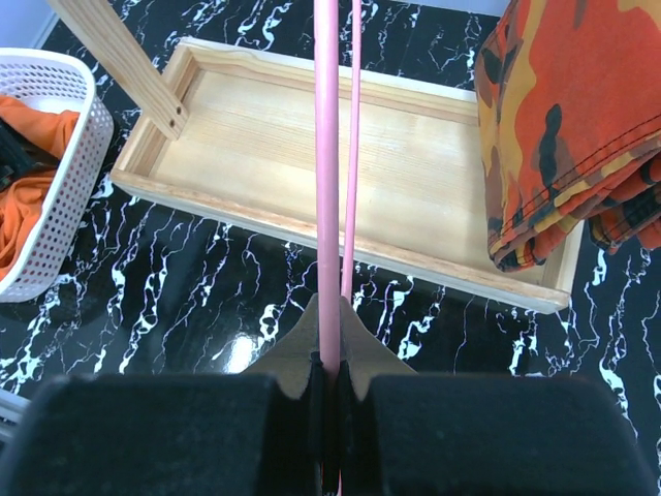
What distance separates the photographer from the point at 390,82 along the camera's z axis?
1.688 ft

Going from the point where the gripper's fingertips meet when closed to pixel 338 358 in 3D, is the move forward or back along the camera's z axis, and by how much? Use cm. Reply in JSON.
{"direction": "back", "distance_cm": 6.1}

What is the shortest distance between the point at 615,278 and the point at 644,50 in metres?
0.365

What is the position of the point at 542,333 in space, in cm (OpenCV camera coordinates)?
(23.6, 9.2, 45.6)

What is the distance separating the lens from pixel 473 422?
0.102 ft

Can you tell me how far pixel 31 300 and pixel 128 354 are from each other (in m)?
0.167

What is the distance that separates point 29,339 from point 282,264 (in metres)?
0.346

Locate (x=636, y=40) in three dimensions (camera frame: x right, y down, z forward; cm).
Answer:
(13.6, -9.5, 18.0)

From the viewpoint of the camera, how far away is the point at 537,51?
0.271m

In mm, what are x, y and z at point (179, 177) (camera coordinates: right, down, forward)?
(-216, -105, 560)

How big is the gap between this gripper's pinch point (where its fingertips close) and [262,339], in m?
0.361

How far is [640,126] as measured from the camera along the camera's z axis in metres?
0.174

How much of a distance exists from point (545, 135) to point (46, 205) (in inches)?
20.63

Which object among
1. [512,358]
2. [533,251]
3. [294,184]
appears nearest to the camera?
[533,251]

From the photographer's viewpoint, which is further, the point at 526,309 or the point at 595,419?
the point at 526,309

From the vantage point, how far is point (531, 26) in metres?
0.285

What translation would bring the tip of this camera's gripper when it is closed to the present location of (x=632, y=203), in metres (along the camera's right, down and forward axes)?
(0.190, -0.050, 0.103)

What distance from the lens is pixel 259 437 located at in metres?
0.033

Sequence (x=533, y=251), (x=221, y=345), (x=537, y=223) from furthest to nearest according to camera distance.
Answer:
(x=221, y=345)
(x=533, y=251)
(x=537, y=223)

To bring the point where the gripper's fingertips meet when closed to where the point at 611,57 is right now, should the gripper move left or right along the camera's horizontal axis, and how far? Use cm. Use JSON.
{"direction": "right", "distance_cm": 13.6}

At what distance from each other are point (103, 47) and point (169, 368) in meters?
0.367

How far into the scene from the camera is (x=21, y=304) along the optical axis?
0.537 m

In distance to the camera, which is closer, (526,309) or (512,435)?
(512,435)

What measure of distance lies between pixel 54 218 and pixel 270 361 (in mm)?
535

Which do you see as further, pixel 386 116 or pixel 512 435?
pixel 386 116

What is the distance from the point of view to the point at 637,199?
24.6 cm

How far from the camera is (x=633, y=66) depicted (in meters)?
0.180
